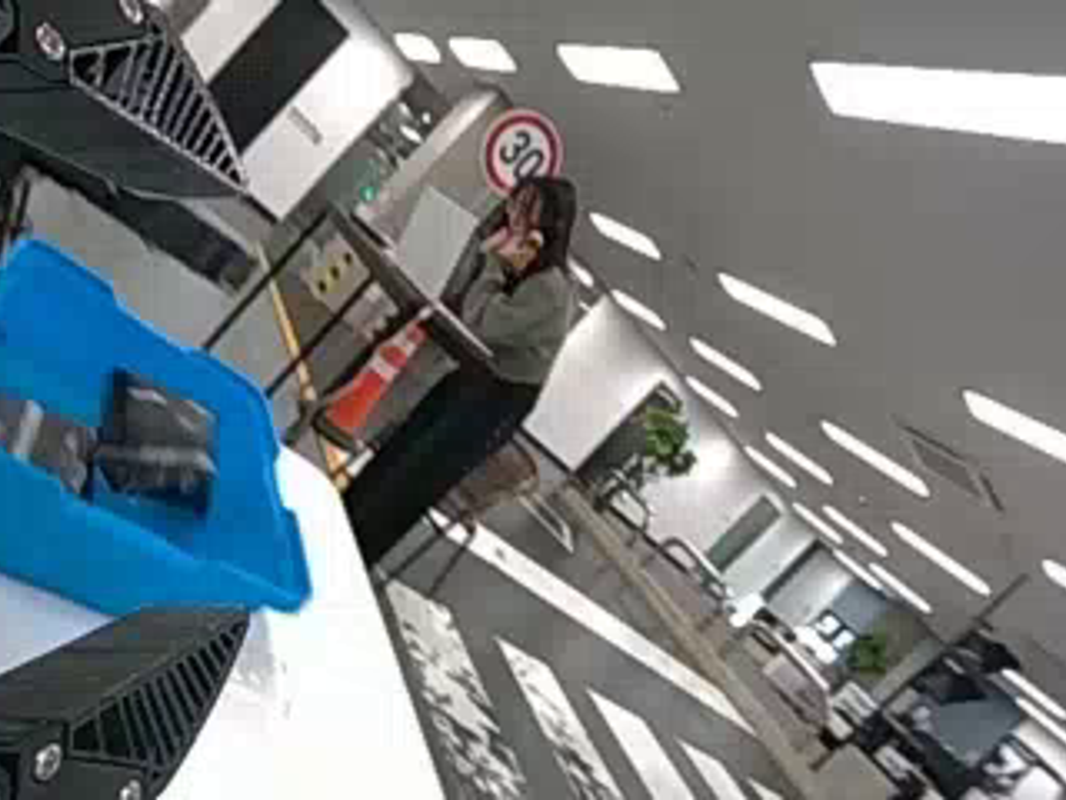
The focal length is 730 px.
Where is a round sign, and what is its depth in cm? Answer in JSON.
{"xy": [521, 155], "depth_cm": 371.8}
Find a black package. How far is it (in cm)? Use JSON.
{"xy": [41, 438], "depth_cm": 42.9}
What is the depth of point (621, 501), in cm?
689.6
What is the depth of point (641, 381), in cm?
704.2
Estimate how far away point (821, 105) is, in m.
3.132
